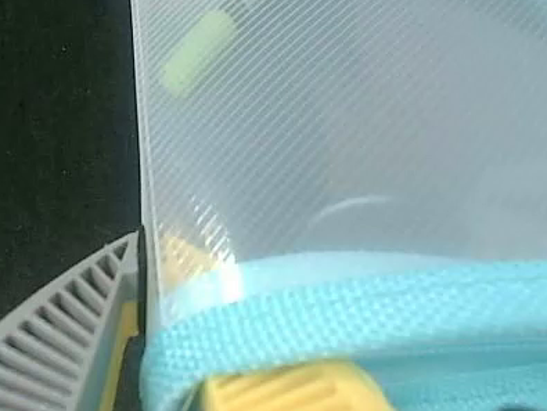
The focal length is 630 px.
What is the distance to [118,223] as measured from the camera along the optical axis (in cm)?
24.5

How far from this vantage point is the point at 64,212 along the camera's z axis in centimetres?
24.3

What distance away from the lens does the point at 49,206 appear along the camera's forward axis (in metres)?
0.242

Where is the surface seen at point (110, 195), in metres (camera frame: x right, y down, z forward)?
(-0.064, -0.004, 0.243)

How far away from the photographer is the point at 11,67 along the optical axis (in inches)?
9.19

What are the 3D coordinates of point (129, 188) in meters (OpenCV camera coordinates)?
(-0.057, -0.006, 0.244)

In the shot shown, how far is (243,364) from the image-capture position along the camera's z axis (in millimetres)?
89

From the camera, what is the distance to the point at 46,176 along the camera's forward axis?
0.240 meters

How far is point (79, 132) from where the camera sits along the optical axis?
239mm

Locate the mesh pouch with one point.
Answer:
(380, 115)

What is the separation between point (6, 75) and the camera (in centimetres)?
23.4

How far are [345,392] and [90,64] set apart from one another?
187 mm
